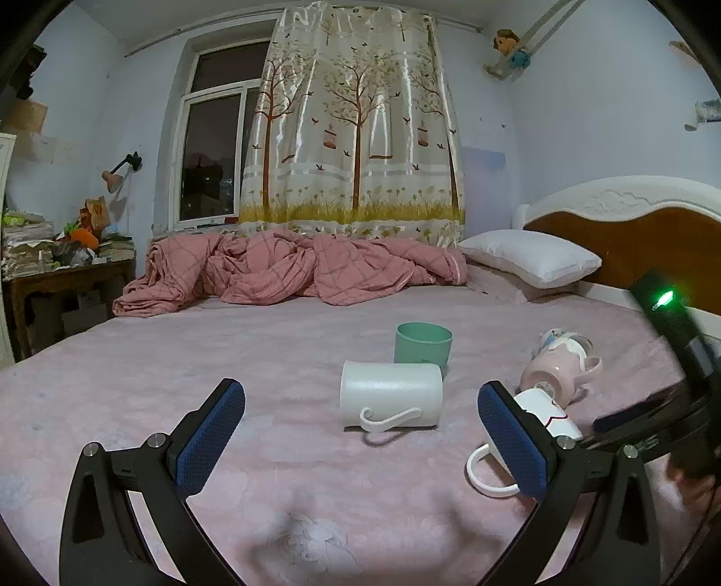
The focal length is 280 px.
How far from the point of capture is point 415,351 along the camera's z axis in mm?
392

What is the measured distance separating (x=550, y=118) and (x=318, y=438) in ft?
5.913

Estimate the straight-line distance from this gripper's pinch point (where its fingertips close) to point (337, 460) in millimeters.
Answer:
171

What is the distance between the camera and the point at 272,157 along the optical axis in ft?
4.135

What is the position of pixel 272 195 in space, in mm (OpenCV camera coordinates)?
(-446, -540, 1303)

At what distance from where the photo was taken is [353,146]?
133.6 centimetres

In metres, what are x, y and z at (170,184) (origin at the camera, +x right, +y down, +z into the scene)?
(-1.218, -0.750, 1.360)

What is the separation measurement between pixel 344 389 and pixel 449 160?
1.423 metres

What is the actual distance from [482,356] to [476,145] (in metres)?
1.455

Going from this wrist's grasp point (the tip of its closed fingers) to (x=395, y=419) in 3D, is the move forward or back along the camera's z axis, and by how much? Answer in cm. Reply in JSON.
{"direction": "forward", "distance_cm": 12.7}

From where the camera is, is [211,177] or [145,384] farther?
[211,177]

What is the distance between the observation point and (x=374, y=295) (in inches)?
41.35

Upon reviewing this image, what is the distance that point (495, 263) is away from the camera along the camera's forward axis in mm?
1099

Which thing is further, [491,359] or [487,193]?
[487,193]

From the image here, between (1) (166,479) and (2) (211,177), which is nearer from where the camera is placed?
(1) (166,479)

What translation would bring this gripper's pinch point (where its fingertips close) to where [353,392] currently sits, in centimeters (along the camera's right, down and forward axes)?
(-0.5, 6.2, 15.2)

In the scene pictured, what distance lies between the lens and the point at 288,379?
431mm

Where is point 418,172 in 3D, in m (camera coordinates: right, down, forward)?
(0.299, -0.649, 1.275)

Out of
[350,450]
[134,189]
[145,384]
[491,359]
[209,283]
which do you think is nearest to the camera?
[350,450]

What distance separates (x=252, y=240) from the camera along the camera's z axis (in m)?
1.098

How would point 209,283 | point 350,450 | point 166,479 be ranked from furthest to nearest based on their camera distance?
point 209,283
point 350,450
point 166,479

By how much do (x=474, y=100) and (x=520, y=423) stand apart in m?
1.963

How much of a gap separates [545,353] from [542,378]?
4.1cm

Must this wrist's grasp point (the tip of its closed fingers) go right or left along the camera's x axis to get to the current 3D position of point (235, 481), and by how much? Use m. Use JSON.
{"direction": "left", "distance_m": 0.114}

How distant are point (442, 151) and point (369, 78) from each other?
0.646 metres

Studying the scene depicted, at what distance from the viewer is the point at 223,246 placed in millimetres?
1080

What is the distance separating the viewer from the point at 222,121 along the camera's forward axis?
1.350 metres
